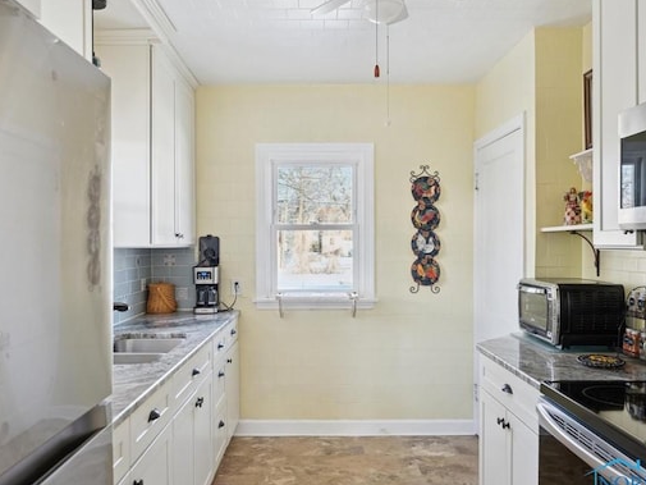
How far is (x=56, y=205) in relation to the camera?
2.73 ft

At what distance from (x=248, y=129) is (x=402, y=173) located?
1201 millimetres

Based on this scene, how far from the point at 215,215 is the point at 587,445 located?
282 cm

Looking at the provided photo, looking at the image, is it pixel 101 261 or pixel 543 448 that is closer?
pixel 101 261

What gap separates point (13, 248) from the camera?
0.70m

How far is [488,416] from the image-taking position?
2275 mm

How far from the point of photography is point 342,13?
244 centimetres

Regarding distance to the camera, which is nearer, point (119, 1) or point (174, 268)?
point (119, 1)

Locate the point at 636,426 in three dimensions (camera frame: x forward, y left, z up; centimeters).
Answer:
(128, -85, -50)

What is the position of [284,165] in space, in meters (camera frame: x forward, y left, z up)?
(3.61, 0.29, 0.58)

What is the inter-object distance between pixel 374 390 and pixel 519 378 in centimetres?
181

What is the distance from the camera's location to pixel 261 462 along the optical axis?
10.2ft

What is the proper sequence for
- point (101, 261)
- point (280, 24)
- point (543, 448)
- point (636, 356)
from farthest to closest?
1. point (280, 24)
2. point (636, 356)
3. point (543, 448)
4. point (101, 261)

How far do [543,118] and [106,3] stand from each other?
2.32 m

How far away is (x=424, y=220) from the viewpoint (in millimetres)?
3544

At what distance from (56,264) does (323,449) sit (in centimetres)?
287

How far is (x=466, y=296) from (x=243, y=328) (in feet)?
5.56

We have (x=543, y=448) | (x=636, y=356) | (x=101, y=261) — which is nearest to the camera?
(x=101, y=261)

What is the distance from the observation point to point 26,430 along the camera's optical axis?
72 centimetres

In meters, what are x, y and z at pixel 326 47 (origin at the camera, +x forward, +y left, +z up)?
(2.89, -0.02, 1.18)

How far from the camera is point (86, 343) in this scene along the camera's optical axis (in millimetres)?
931

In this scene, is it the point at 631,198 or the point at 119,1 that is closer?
the point at 631,198

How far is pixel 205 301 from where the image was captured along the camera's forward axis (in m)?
3.42
